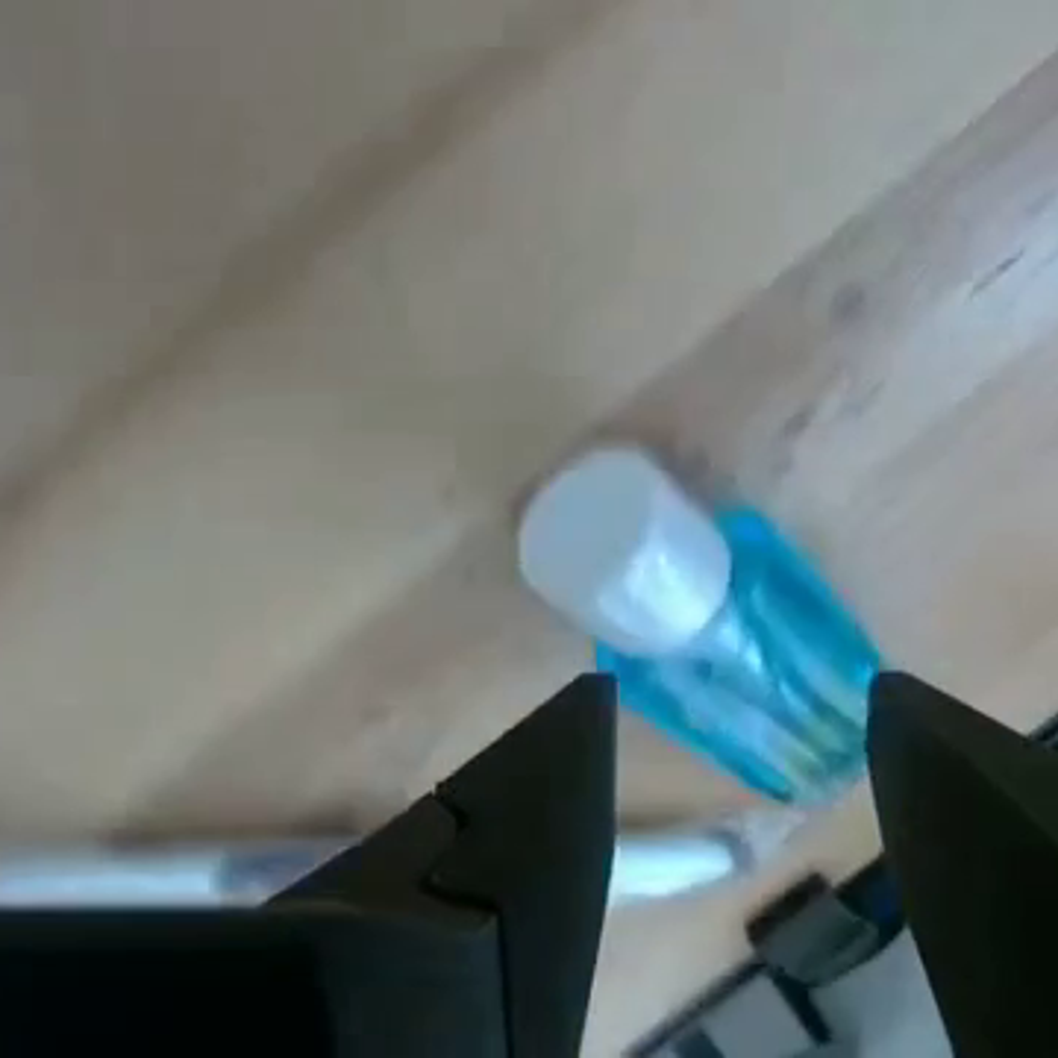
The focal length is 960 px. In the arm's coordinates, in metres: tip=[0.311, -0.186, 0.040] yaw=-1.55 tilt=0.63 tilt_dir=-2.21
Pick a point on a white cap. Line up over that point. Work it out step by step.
White cap: at (621, 542)
Going straight down, the gripper lands at: (620, 562)
Offset right in the picture ≈ 0.001 m
Offset up in the picture ≈ 0.002 m
Picture right, in the arm's axes = (cos(yaw), sin(yaw)) = (cos(-1.55), sin(-1.55)) = (0.021, -1.000)
Picture up, in the arm's axes = (-sin(yaw), cos(yaw)) = (1.000, 0.021)
Move = offset right × picture right + offset up × picture up = 0.001 × (0.021, -1.000) + 0.002 × (1.000, 0.021) = (0.002, -0.001) m
Goal = tip + move = (0.311, -0.186) + (0.002, -0.001) = (0.313, -0.187) m
Length of the move = √(0.002² + (-0.001)²) = 0.002 m
Lined up before the move (within 0.02 m)? 0.002 < 0.02, so yes
